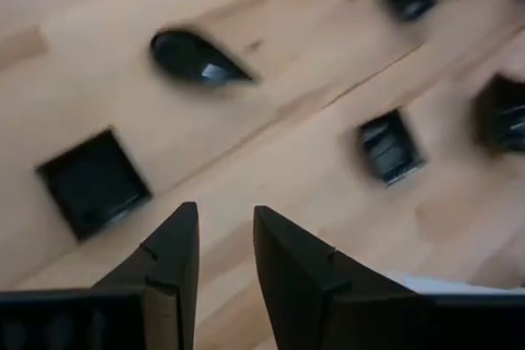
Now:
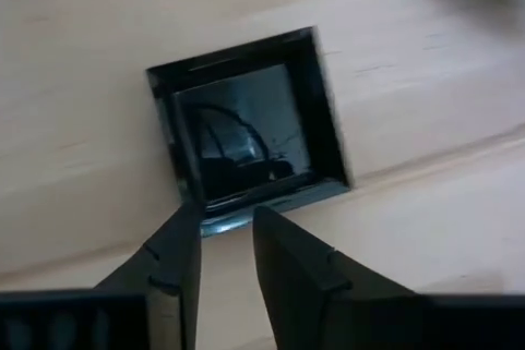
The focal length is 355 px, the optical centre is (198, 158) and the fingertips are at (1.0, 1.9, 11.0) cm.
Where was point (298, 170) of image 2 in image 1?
[127, 197]
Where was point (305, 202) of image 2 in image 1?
[131, 210]
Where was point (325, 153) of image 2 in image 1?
[137, 184]
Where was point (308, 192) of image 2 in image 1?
[133, 205]
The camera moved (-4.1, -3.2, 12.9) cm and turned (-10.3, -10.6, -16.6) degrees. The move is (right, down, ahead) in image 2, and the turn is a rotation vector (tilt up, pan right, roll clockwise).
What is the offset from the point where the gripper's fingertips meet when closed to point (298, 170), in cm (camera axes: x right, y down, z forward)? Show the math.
In image 1: (127, 197)
Lens distortion: small
With the camera's turn undone = (127, 197) rotated by (10.3, 10.6, 16.6) degrees = (194, 121)
Shift in x = 194 - 298 = -104 px
Pixels from centre = 194 - 198 = -4 px
Depth = (focal length * move right - pixels from centre * move ahead) / shift = (355 * (-4.1) - (-4) * 12.9) / (-104) = (-1455.5 - (-51.6)) / (-104) = -1403.9 / (-104) = 13.5 cm
Right of the camera = (x - centre x) * depth / focal length = (298 - 198) * 13.5 / 355 = 3.8 cm
Down from the camera = (y - centre y) * depth / focal length = (170 - 158) * 13.5 / 355 = 0.5 cm
Offset = (right, down, depth) - fingertips = (3.8, 0.5, 13.5) - (1.0, 1.9, 11.0) = (2.8, -1.4, 2.5) cm
Between the fingers? no
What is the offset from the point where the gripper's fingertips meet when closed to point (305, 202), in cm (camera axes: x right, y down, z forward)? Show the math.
In image 1: (131, 210)
Lens distortion: small
With the camera's turn undone = (131, 210) rotated by (10.3, 10.6, 16.6) degrees = (194, 135)
Shift in x = 194 - 305 = -111 px
Pixels from centre = 194 - 198 = -4 px
Depth = (focal length * move right - pixels from centre * move ahead) / shift = (355 * (-4.1) - (-4) * 12.9) / (-111) = (-1455.5 - (-51.6)) / (-111) = -1403.9 / (-111) = 12.6 cm
Right of the camera = (x - centre x) * depth / focal length = (305 - 198) * 12.6 / 355 = 3.8 cm
Down from the camera = (y - centre y) * depth / focal length = (202 - 158) * 12.6 / 355 = 1.6 cm
Offset = (right, down, depth) - fingertips = (3.8, 1.6, 12.6) - (1.0, 1.9, 11.0) = (2.8, -0.3, 1.6) cm
Between the fingers? no
